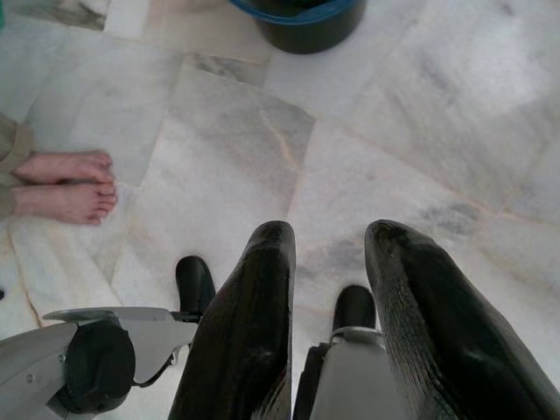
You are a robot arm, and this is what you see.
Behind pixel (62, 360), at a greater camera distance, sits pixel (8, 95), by 58.3 cm.
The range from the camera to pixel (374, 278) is 9.2 cm.
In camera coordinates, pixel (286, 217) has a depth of 68.2 cm.
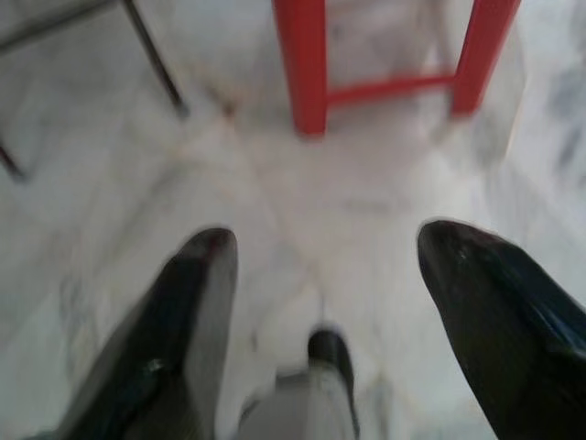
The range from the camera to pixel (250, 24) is 79.4 cm.
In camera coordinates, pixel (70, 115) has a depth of 84.1 cm.
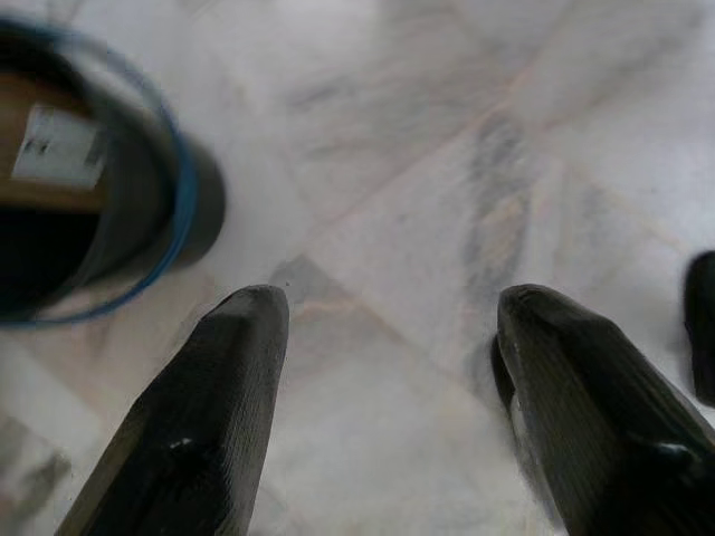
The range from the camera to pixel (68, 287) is 42.8 cm.
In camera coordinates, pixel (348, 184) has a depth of 65.3 cm.
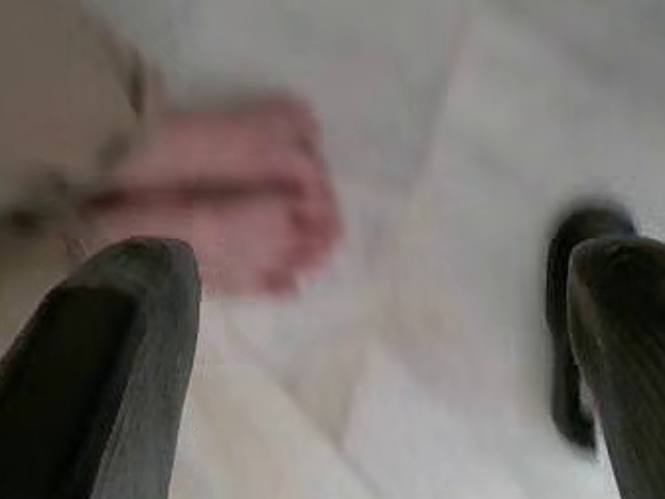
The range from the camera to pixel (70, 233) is 54.5 cm.
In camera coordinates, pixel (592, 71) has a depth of 62.5 cm.
